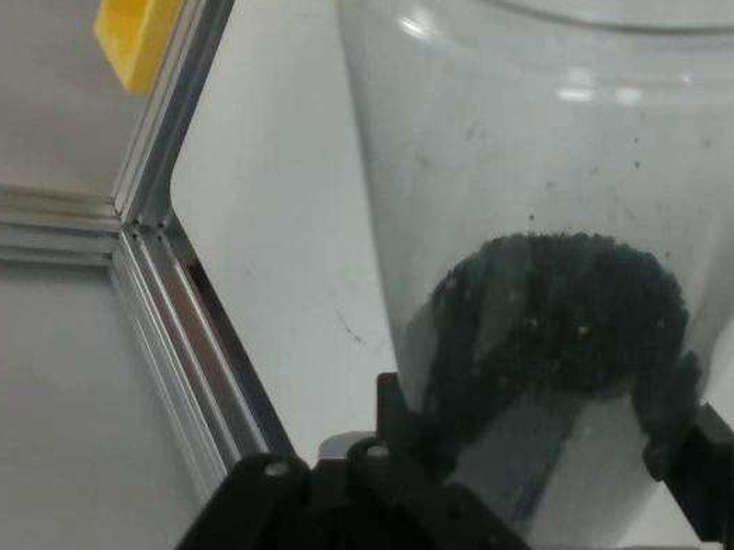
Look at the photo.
Is point (75, 493) in front of point (4, 11), as seen from the camera? (Y/N)
Y
Let me know the depth of point (207, 386). Use cm. Just the number.
80.5
Compute the depth of point (82, 309) in camera coordinates. Use cm. Just the number.
90.2
Depth reading at point (31, 538)? Use cm. Just the number.
67.5
Give me the range from the camera to point (32, 309). Use cm. Just the number.
87.1
Give me the depth of point (225, 352). Use cm. Just the number.
84.8
